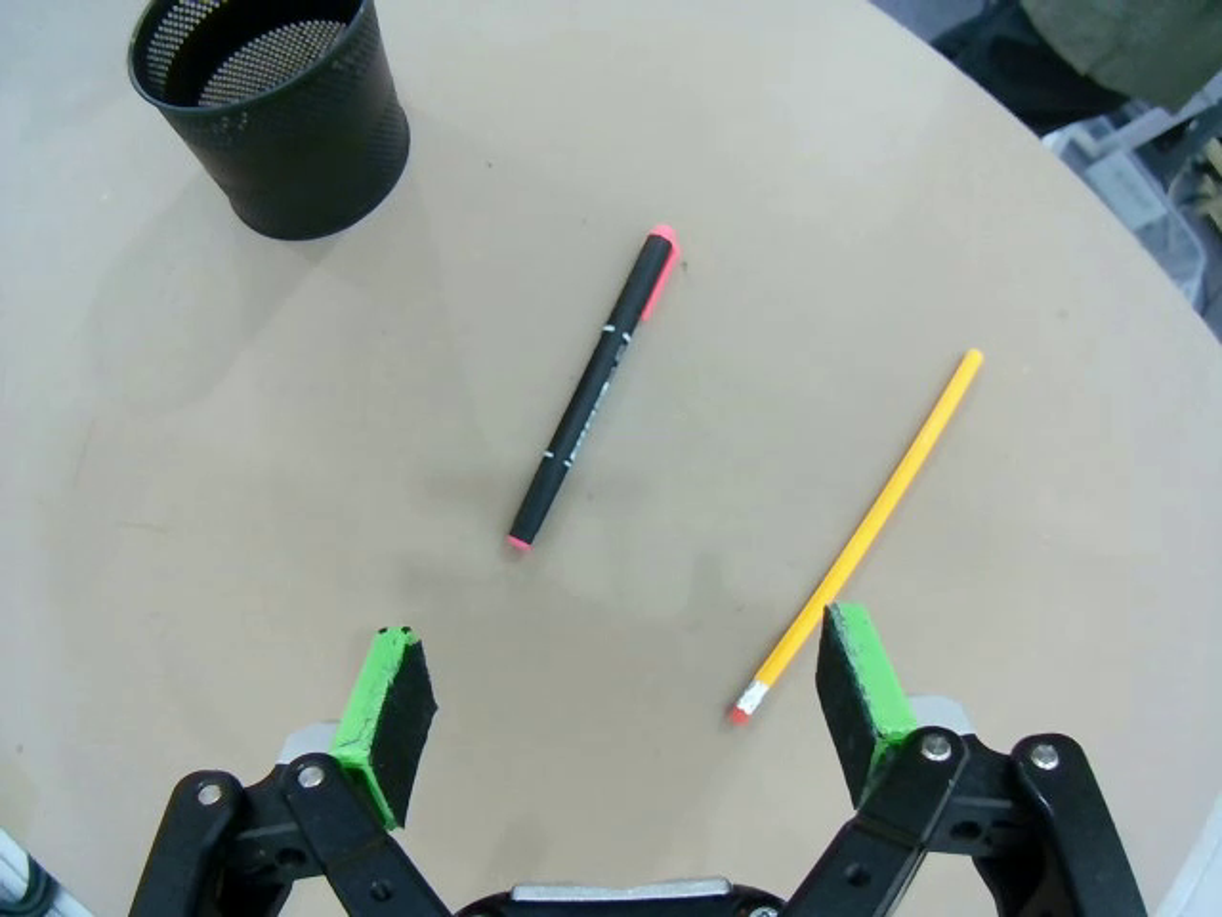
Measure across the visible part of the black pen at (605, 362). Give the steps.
Physical size ≈ 13.2 cm
Opposite edges: (515, 548), (671, 228)
Apparent size = √((671 − 515)² + (548 − 228)²) = 356 px
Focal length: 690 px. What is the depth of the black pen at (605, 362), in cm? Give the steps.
Distance from the camera = focal length × physical size / apparent size = 690 × 13.2 / 356 = 25.6 cm
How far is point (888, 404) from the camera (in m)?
0.27
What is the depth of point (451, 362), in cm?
24.6
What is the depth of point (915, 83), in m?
0.29
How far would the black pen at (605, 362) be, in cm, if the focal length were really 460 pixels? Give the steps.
Distance from the camera = focal length × physical size / apparent size = 460 × 13.2 / 356 = 17.1 cm
